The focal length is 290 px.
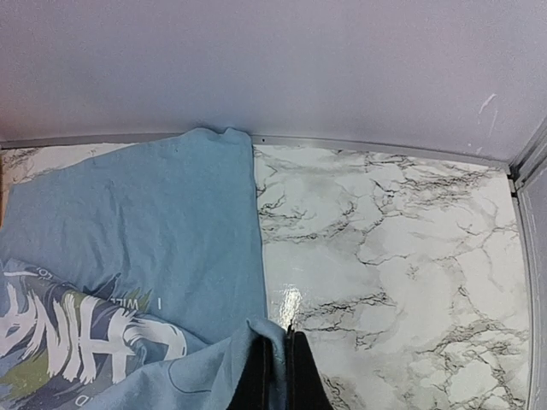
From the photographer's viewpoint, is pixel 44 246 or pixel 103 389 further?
pixel 44 246

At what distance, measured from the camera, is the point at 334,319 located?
0.259m

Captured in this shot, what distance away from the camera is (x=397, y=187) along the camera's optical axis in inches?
12.51

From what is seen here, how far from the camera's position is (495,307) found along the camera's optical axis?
9.05 inches

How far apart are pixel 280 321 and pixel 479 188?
285 millimetres

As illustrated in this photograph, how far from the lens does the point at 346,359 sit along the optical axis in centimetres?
23.8

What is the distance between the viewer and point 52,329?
281 millimetres

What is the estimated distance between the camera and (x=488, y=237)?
10.55 inches

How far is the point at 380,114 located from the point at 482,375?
1.019 feet

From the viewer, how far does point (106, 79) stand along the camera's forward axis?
344mm

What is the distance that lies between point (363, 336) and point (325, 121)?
9.89 inches

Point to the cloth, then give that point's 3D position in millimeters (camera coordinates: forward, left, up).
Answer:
[170,256], at (316, 108, -60)

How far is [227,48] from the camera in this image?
285mm

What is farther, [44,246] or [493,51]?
[44,246]

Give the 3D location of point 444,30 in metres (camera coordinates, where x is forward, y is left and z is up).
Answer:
(0.209, -0.167, 0.162)

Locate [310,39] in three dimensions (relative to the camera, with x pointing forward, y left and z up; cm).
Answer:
(25.9, -4.4, 16.1)

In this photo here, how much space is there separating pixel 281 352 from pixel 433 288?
24.2 cm

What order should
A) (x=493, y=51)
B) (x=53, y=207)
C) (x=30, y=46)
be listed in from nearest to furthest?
(x=493, y=51)
(x=30, y=46)
(x=53, y=207)
